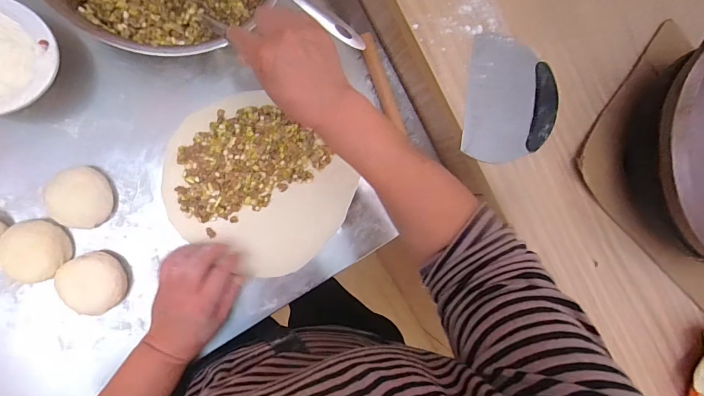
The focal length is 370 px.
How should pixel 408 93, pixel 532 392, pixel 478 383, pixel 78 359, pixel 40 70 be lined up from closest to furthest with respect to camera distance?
pixel 532 392, pixel 478 383, pixel 40 70, pixel 78 359, pixel 408 93

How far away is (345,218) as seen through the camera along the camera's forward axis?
1.665 feet

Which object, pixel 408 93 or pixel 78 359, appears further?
pixel 408 93

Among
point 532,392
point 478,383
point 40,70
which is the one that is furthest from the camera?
point 40,70

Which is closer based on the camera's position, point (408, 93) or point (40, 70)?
point (40, 70)

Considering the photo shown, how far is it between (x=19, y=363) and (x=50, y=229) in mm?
155

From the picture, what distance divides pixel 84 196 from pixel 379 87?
0.378m

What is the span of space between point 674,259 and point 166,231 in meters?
0.681

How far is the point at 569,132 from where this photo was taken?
0.498 metres

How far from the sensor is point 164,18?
1.389 feet

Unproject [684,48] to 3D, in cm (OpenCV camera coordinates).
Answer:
(43.1, -19.4, 47.9)

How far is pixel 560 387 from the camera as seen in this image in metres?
0.224

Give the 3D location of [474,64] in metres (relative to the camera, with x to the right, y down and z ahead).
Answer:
(0.150, -0.164, 0.453)

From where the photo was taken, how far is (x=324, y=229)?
50.1cm

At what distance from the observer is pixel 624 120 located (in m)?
0.481

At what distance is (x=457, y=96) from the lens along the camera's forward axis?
0.448 metres

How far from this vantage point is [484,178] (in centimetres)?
46.5

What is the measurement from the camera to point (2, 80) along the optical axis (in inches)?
14.86

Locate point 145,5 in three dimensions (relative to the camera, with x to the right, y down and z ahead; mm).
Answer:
(-233, -218, 418)

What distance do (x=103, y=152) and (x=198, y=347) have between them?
253 millimetres

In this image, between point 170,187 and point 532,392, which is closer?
point 532,392

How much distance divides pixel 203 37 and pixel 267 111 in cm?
10.7

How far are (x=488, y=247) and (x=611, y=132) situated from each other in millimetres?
313
